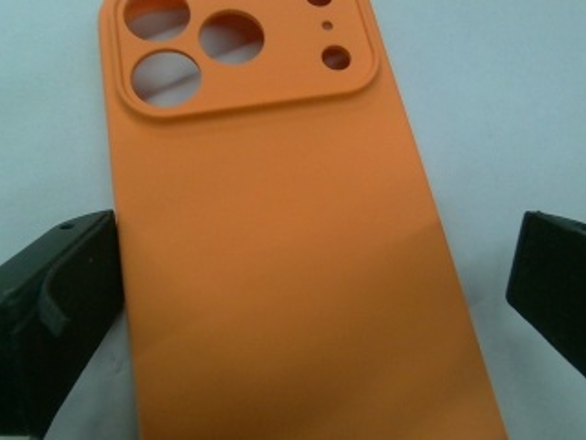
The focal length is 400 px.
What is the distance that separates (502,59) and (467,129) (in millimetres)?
28

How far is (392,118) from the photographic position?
0.333 feet

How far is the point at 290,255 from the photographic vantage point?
0.295 feet

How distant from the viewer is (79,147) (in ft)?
0.34

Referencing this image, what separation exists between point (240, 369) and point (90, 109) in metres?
0.08

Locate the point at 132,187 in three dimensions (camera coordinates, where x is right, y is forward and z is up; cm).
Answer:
(-3.7, 9.0, 0.7)

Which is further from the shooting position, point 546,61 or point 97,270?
point 546,61

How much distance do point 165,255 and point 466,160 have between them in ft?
0.28

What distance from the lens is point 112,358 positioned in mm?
89

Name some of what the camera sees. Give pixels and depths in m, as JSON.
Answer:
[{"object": "unbranded orange phone case", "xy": [288, 275], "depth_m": 0.089}]

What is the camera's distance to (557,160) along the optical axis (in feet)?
0.39

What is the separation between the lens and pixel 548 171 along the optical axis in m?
0.12

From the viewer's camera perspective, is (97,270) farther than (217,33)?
No

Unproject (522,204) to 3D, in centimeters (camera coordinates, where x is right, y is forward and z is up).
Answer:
(6.4, 11.3, 0.4)

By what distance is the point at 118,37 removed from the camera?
0.10 meters

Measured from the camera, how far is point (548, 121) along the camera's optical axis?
0.12 m

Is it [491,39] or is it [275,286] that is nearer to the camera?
[275,286]

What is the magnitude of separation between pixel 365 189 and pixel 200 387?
0.188 feet
